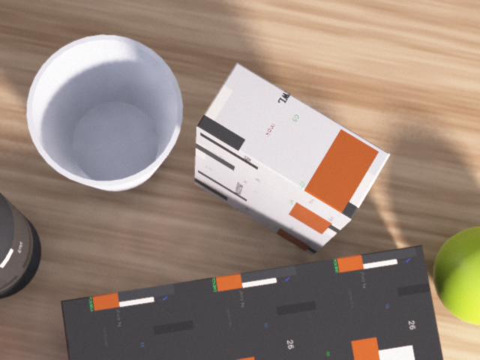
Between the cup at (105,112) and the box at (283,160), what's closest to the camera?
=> The box.
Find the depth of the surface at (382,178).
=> 73.9 centimeters.
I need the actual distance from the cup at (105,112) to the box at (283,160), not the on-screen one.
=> 21.0 centimeters.
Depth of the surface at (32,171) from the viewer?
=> 72.9 centimeters.
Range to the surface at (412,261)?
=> 66.6 centimeters.
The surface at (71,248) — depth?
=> 72.2 centimeters.
